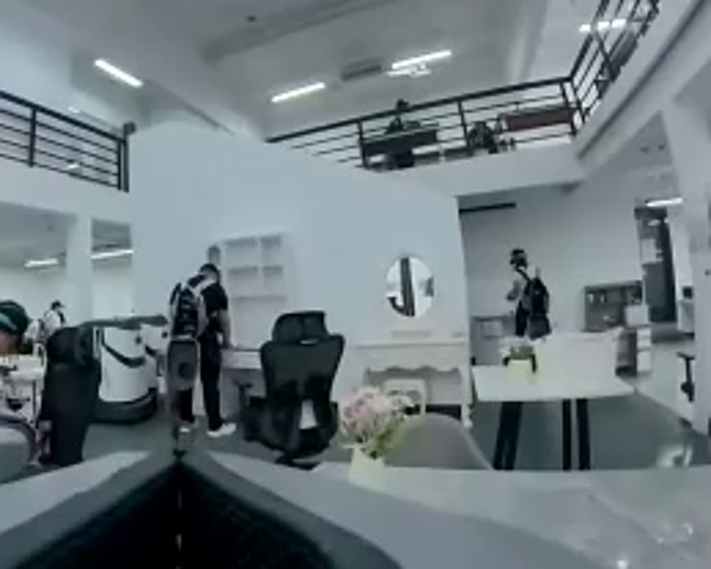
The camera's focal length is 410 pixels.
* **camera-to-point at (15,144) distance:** 3.19 metres
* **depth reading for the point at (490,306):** 6.59 metres
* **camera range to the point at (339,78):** 8.27 metres
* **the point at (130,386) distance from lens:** 3.76 metres
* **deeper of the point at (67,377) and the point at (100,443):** the point at (100,443)
